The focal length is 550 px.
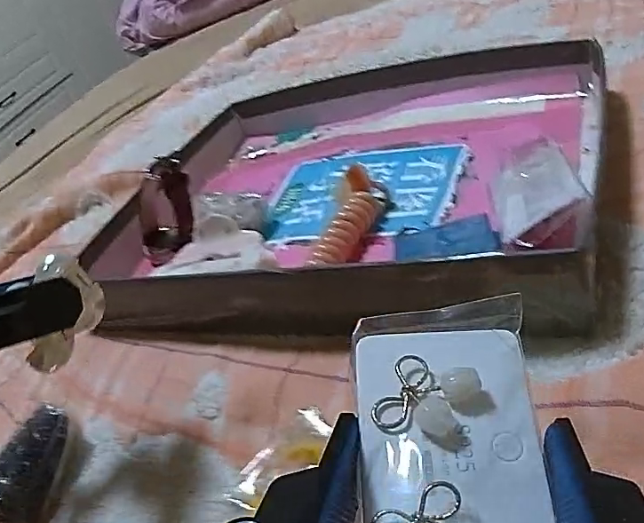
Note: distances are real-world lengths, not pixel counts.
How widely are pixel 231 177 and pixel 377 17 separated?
419mm

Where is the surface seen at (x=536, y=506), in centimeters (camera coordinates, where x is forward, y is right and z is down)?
(9.4, 4.1, 4.9)

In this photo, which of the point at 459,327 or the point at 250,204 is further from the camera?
the point at 250,204

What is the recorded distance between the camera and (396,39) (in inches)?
22.75

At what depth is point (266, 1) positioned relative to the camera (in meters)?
1.519

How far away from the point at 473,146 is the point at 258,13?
121.7 cm

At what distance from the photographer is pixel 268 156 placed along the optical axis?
1.393 feet

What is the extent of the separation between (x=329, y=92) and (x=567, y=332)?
0.981 feet

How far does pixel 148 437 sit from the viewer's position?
0.237 metres

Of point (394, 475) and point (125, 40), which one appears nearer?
point (394, 475)

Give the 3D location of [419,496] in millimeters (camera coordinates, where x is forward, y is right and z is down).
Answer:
(100, 18, 46)

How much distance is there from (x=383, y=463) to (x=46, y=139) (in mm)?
1333

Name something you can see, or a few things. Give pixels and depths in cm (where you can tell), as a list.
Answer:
- clear bag [459, 470]
- dark hair brush [28, 465]: 23.2 cm

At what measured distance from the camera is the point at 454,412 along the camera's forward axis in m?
0.109

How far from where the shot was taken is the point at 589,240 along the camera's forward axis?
160 mm

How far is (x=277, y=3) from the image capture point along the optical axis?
1.383 metres

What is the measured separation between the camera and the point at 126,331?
12.14 inches

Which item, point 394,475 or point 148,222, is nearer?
point 394,475
